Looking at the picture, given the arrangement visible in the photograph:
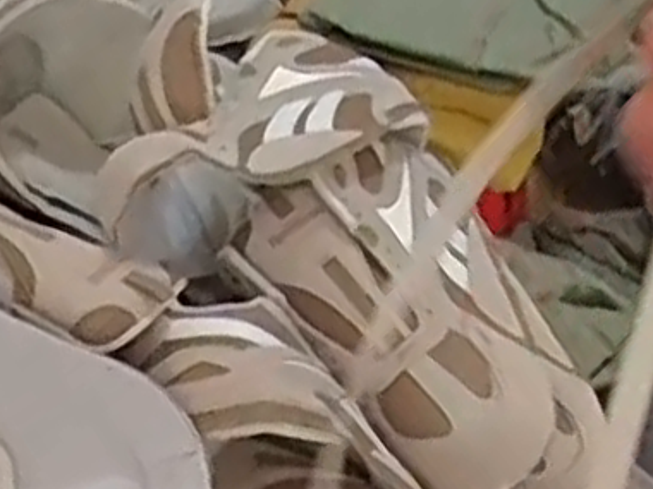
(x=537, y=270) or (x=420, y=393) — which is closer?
(x=420, y=393)

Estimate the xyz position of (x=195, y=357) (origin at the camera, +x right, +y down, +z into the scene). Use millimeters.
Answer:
(-64, 56, 575)

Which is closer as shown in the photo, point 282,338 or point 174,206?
point 282,338

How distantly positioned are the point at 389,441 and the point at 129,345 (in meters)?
0.153

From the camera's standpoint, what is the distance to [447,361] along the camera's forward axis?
0.633 metres

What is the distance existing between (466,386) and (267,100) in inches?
8.12

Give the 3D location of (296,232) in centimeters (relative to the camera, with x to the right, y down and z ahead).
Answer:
(-1.7, -0.7, 68.0)

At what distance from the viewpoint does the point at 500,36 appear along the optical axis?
988 mm

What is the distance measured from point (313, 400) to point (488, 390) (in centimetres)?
10.7

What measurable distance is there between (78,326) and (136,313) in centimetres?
2.9

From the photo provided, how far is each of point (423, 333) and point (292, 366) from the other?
9.2cm

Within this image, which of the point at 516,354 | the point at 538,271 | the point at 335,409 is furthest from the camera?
the point at 538,271

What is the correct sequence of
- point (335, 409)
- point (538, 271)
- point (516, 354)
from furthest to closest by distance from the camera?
point (538, 271)
point (516, 354)
point (335, 409)

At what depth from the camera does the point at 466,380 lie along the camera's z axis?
62.8cm

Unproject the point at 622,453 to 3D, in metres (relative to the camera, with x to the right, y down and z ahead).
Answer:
(0.070, 0.050, 0.270)

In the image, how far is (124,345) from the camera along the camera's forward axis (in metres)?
0.574

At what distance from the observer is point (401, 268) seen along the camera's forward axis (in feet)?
2.182

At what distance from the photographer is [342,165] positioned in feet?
2.266

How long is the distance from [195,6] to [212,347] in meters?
0.239

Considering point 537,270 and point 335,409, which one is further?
point 537,270

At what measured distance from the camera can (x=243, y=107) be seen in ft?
2.225

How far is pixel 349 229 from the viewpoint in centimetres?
66.9

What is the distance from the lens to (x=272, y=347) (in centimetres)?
58.8
